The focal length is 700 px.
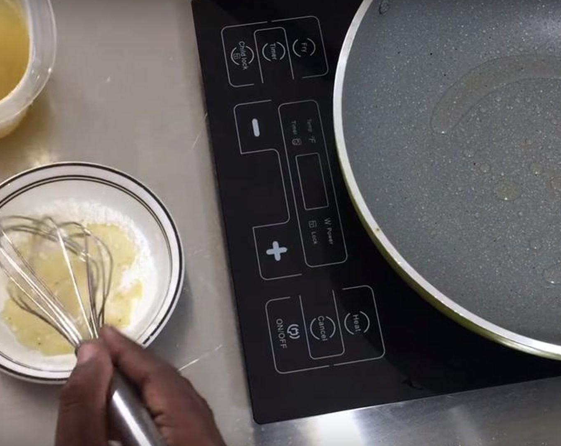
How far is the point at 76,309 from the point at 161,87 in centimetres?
21

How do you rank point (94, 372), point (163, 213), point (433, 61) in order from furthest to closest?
point (433, 61)
point (163, 213)
point (94, 372)

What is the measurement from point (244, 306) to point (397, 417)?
0.15 meters

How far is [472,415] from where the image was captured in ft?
1.83

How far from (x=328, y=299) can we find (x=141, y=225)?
16 cm

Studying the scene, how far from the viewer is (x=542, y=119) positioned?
0.65 meters

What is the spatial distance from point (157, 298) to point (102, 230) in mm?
75

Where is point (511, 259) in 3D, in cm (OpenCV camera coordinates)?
(20, 3, 60)

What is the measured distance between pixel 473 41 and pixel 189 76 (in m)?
0.27

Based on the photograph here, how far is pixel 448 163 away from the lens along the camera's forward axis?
2.05 feet

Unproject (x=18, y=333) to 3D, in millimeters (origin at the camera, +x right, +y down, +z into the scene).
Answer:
(-197, 83, 525)

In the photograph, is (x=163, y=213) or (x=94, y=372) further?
(x=163, y=213)

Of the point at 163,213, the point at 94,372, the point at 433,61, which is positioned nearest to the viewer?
the point at 94,372

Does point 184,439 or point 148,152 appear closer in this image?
point 184,439

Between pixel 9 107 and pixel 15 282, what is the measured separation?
0.45 feet

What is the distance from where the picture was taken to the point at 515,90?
65 centimetres

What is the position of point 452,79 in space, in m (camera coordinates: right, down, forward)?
(0.16, -0.13, 0.65)

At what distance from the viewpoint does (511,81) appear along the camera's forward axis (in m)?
0.66

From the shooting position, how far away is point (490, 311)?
58 cm

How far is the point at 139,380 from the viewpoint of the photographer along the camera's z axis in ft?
1.50

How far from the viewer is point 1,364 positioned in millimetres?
497

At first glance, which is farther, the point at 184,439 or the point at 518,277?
the point at 518,277

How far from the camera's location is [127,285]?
55cm
